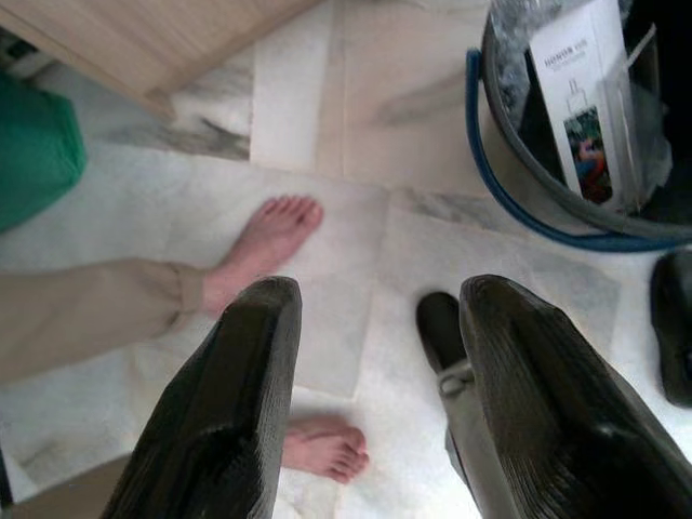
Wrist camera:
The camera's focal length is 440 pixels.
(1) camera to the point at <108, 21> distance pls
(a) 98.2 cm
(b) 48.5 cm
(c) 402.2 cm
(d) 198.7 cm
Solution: (b)
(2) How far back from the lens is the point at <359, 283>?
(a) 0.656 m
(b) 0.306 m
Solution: (a)
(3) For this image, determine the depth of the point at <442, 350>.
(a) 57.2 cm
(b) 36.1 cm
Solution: (a)
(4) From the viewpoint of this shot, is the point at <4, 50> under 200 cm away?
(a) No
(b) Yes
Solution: (b)
